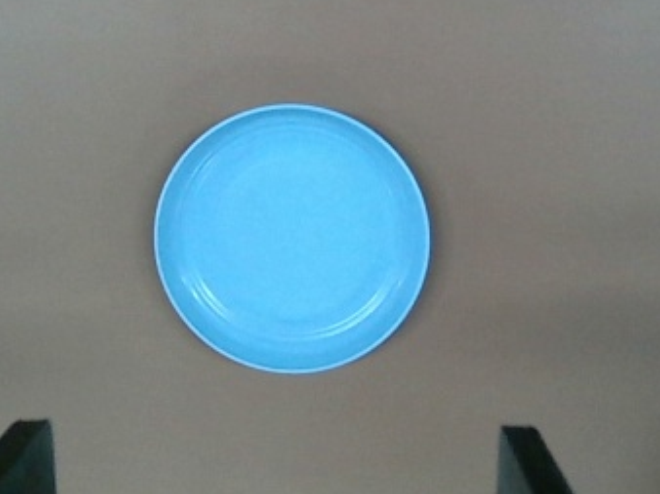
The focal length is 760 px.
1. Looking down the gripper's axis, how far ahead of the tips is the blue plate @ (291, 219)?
Approx. 401 mm
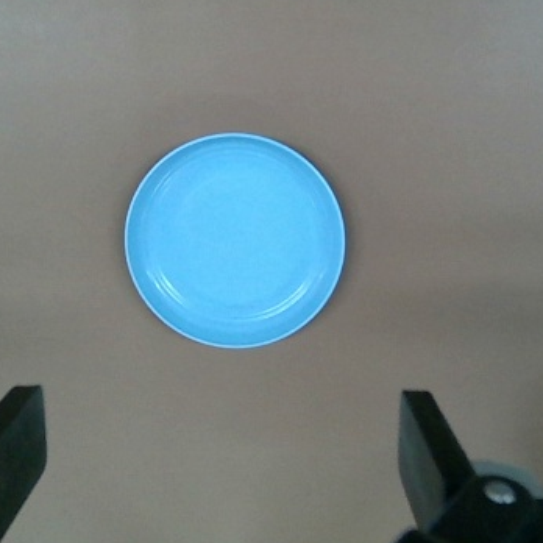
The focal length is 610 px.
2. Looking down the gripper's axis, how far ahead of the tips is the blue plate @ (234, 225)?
Approx. 401 mm
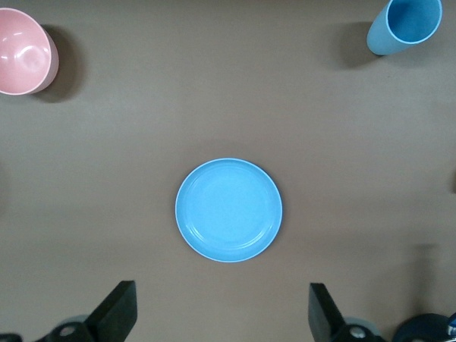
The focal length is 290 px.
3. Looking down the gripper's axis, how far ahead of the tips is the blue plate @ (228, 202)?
Approx. 401 mm
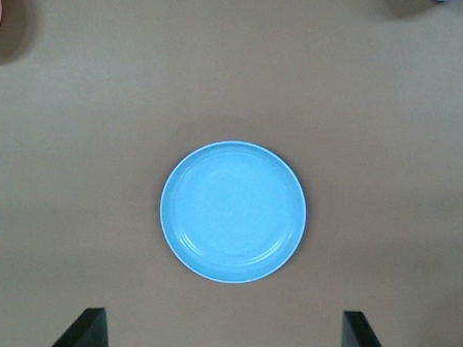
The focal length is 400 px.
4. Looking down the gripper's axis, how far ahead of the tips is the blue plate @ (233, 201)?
Approx. 401 mm
